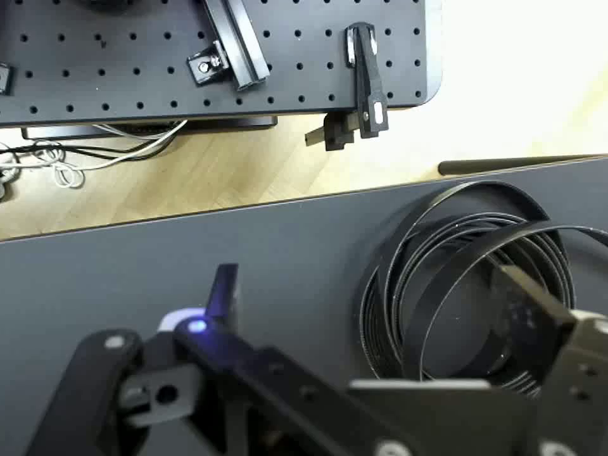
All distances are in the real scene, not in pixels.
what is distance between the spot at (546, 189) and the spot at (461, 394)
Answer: 19.4 inches
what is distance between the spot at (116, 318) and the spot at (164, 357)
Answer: 14.3 inches
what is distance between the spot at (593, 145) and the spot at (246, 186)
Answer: 44.8 inches
